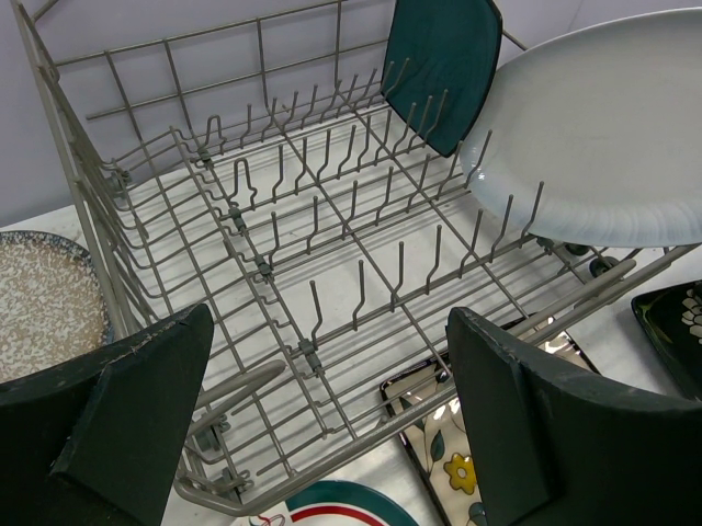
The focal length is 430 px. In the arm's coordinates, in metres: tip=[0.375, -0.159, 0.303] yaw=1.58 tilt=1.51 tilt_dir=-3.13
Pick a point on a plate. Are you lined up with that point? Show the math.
Plate: pixel (593, 114)
Where the gripper would land, going straight down: (317, 473)
Gap right in the image ≈ 0.243 m
Gap up in the image ≈ 0.276 m
Image right, in the arm's axes = (cos(yaw), sin(yaw)) = (cos(1.58), sin(1.58)) = (-0.009, 1.000)
Image up, in the arm's axes = (-sin(yaw), cos(yaw)) = (-1.000, -0.009)
Move = gap right × image right + gap up × image up = 0.243 × (-0.009, 1.000) + 0.276 × (-1.000, -0.009) = (-0.278, 0.241) m
New position = tip + move = (0.375, -0.159) + (-0.278, 0.241) = (0.097, 0.082) m
Distance to move = √((-0.278)² + 0.241²) = 0.368 m
Lined up (within 0.02 m)? 0.368 ≥ 0.02, so no
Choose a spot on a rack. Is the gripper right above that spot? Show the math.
Rack: pixel (308, 216)
Where the gripper would land, going straight down: (317, 473)
Gap right in the image ≈ -0.024 m
Gap up in the image ≈ 0.291 m
Image right, in the arm's axes = (cos(yaw), sin(yaw)) = (cos(1.58), sin(1.58)) = (-0.009, 1.000)
Image up, in the arm's axes = (-sin(yaw), cos(yaw)) = (-1.000, -0.009)
Move = gap right × image right + gap up × image up = -0.024 × (-0.009, 1.000) + 0.291 × (-1.000, -0.009) = (-0.291, -0.027) m
New position = tip + move = (0.375, -0.159) + (-0.291, -0.027) = (0.084, -0.186) m
Distance to move = √((-0.291)² + (-0.027)²) = 0.292 m
Lined up (within 0.02 m)? 0.292 ≥ 0.02, so no
